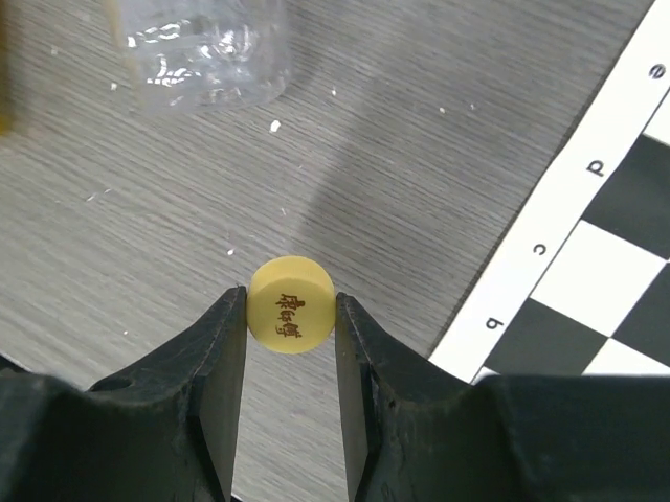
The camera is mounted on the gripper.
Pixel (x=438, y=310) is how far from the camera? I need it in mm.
Approx. 206 millimetres.

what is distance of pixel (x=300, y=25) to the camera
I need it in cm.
Approx. 18.7 centimetres.

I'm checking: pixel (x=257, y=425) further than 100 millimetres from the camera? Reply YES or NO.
YES.

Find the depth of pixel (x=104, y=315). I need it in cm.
Approx. 23.3 centimetres.

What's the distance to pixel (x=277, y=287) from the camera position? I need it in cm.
Approx. 13.8 centimetres.

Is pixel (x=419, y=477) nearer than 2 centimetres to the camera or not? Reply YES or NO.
NO.

